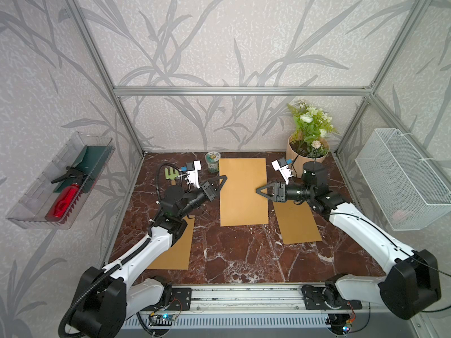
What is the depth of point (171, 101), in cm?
102.2
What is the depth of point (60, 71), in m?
0.693
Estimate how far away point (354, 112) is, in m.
1.070
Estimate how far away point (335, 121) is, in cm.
112.1
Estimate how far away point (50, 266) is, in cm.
66.0
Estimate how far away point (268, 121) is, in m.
1.125
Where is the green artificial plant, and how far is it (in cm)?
(312, 127), 92.6 cm
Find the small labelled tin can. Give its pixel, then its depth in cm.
(212, 158), 108.6 cm
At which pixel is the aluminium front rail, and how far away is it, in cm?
(278, 298), 76.4 cm
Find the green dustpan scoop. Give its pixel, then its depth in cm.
(90, 159), 76.7 cm
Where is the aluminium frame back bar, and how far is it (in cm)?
(246, 90), 97.0 cm
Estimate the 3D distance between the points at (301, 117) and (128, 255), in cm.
85.6
